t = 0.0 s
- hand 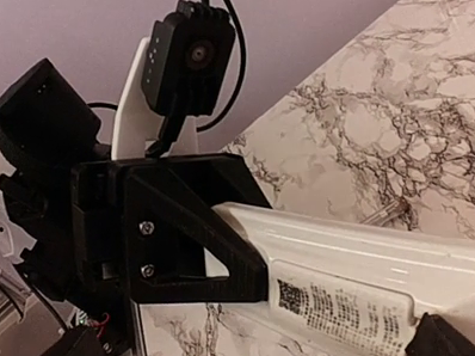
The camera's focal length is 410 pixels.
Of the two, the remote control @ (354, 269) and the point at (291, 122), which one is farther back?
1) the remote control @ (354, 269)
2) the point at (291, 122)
2)
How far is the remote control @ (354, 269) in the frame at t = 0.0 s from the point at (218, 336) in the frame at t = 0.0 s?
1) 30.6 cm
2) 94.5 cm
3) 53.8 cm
1)
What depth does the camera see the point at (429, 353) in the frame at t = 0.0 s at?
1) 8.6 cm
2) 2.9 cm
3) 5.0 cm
1)
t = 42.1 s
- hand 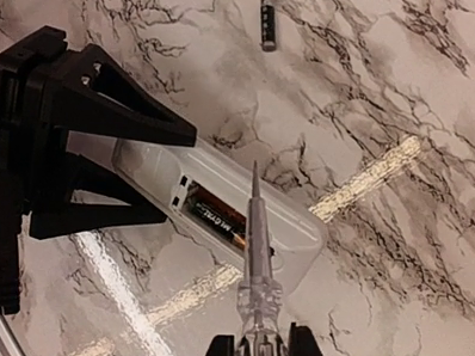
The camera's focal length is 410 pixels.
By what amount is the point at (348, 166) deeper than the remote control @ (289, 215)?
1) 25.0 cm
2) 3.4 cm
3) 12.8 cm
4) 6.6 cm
4)
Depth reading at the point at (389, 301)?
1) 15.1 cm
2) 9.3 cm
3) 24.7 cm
3)
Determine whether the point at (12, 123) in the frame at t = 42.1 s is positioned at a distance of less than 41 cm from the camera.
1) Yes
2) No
1)
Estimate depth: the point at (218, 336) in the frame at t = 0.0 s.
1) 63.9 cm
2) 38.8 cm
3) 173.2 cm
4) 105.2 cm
2)
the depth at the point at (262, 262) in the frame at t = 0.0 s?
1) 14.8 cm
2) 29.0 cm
1)
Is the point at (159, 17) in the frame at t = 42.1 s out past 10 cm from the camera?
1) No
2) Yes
2)
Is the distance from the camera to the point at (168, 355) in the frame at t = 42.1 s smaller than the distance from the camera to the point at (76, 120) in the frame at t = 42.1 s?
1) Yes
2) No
2)
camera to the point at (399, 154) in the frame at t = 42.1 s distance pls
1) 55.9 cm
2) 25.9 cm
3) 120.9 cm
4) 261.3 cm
2)
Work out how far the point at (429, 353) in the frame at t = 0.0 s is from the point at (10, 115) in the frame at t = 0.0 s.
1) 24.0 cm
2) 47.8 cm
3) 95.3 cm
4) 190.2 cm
1)
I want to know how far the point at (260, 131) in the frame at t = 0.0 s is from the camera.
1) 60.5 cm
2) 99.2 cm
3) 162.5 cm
1)
